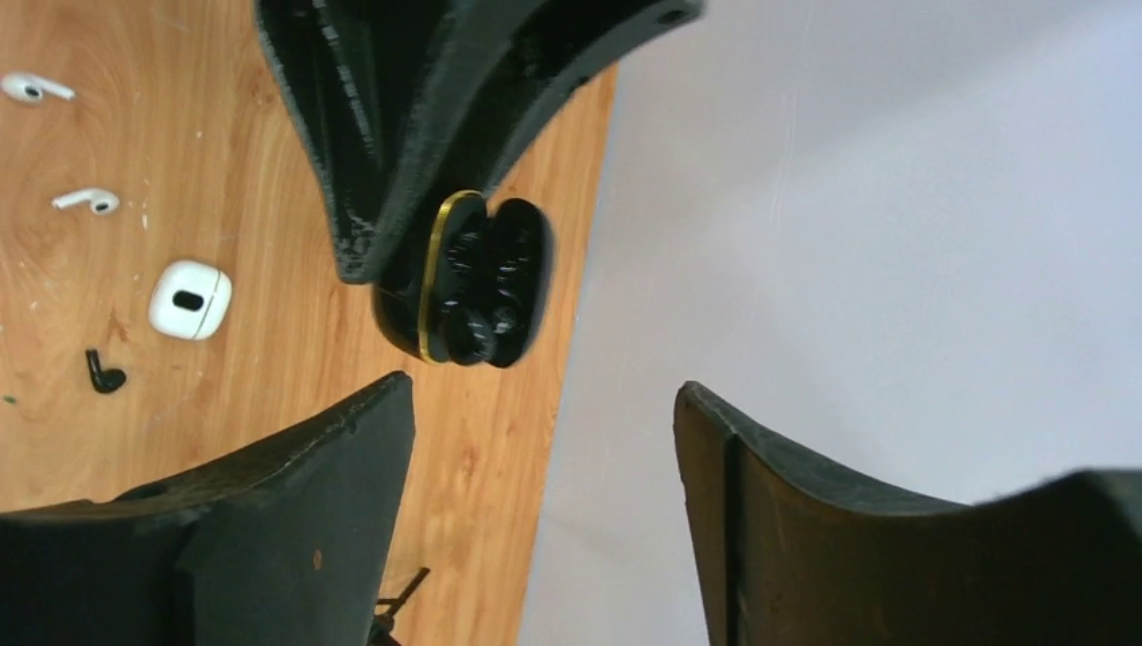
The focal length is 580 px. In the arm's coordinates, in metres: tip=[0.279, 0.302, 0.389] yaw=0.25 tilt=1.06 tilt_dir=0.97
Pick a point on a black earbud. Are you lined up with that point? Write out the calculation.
Black earbud: pixel (108, 380)
Going straight down, the gripper lands at: (456, 364)
Gap right in the image ≈ -0.012 m
Gap up in the image ≈ -0.079 m
Image right, in the arm's axes = (cos(yaw), sin(yaw)) = (cos(0.25), sin(0.25)) = (0.969, 0.247)
Image up, in the arm's axes = (-sin(yaw), cos(yaw)) = (-0.247, 0.969)
Move = gap right * image right + gap up * image up = -0.012 * (0.969, 0.247) + (-0.079) * (-0.247, 0.969) = (0.008, -0.080) m
Target = tip + move = (0.279, 0.302) + (0.008, -0.080) = (0.287, 0.222) m
Length of the move = sqrt(0.008^2 + (-0.080)^2) = 0.080 m
Lined up (within 0.02 m)? 0.080 >= 0.02, so no
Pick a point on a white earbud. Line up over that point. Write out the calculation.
White earbud: pixel (101, 198)
Going straight down, the gripper lands at: (456, 364)
Gap right in the image ≈ 0.006 m, after correcting for the viewing angle (in raw pixels, the point is left of the landing spot)
Gap up in the image ≈ 0.039 m
Image right, in the arm's axes = (cos(yaw), sin(yaw)) = (cos(0.25), sin(0.25)) = (0.969, 0.247)
Image up, in the arm's axes = (-sin(yaw), cos(yaw)) = (-0.247, 0.969)
Move = gap right * image right + gap up * image up = 0.006 * (0.969, 0.247) + 0.039 * (-0.247, 0.969) = (-0.004, 0.039) m
Target = tip + move = (0.279, 0.302) + (-0.004, 0.039) = (0.275, 0.341) m
Length of the move = sqrt((-0.004)^2 + 0.039^2) = 0.039 m
Already lined up (within 0.02 m)? 0.039 >= 0.02, so no
